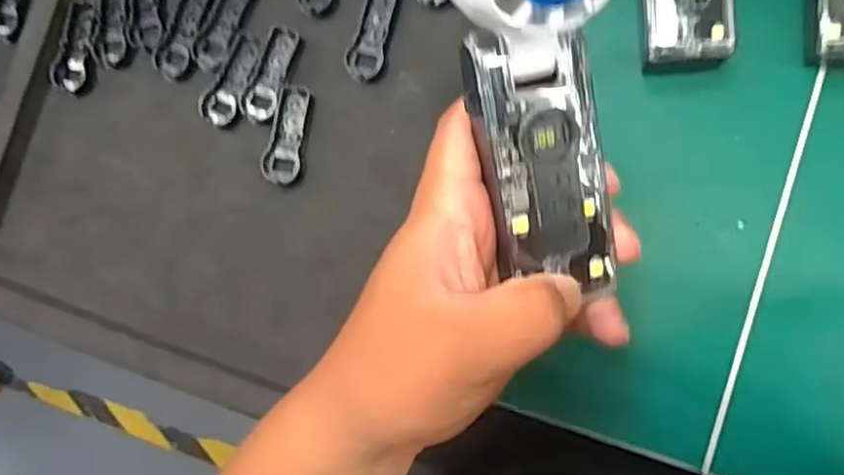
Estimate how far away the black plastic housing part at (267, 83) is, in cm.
37.1
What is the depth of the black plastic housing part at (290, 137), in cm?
36.7
